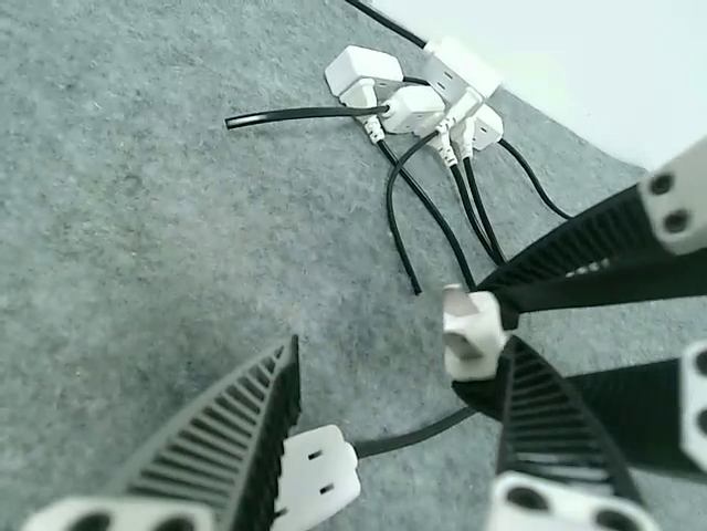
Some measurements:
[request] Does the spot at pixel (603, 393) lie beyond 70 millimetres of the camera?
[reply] Yes.
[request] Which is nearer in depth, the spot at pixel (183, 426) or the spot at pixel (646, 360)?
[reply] The spot at pixel (183, 426).
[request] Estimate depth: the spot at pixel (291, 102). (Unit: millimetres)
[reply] About 305 millimetres.
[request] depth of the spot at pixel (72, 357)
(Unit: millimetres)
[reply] About 167 millimetres.
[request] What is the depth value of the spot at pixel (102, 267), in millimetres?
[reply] About 187 millimetres.
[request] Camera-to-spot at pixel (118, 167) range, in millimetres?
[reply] About 212 millimetres.
